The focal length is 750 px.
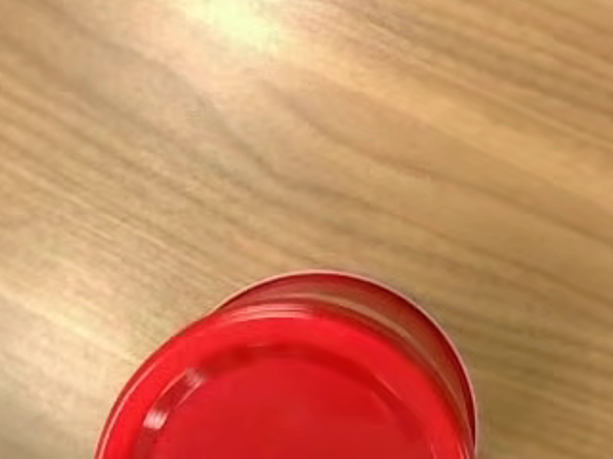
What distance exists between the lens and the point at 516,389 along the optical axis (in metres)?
0.223

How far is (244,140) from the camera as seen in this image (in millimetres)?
239

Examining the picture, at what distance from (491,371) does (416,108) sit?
85 mm

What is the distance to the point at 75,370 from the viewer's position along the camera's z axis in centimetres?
23.2

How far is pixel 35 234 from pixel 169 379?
0.140 meters

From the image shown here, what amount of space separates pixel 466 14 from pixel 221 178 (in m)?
0.092

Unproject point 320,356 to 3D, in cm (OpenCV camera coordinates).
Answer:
(0.2, 2.0, 11.6)

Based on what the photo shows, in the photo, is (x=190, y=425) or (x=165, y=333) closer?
(x=190, y=425)

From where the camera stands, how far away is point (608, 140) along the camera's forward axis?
0.762 feet

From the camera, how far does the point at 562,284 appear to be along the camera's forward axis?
0.227 m

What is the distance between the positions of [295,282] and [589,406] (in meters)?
0.096

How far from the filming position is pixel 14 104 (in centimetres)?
24.6

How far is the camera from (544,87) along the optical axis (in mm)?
236

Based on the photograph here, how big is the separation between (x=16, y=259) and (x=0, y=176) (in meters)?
0.028

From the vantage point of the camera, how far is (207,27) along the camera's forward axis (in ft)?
0.806

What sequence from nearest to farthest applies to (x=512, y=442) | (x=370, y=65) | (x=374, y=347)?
(x=374, y=347)
(x=512, y=442)
(x=370, y=65)

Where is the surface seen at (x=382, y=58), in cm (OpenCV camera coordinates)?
(2.4, -5.3, 24.1)

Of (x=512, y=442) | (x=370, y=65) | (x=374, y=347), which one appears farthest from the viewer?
(x=370, y=65)

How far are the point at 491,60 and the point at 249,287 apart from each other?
0.339 ft

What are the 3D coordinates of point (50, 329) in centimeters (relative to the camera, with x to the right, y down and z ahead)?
(-8.2, 3.2, 23.4)

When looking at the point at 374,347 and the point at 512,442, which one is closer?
the point at 374,347

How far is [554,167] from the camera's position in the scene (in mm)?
232

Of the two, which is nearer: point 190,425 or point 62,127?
point 190,425
